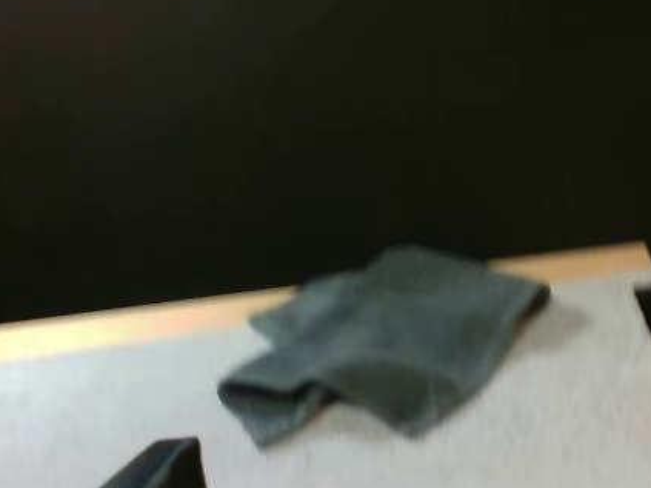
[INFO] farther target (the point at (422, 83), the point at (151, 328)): the point at (422, 83)
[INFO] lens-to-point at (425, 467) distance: 23.7 in
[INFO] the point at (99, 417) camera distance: 28.3 in
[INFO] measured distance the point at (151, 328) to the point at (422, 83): 21.7 in
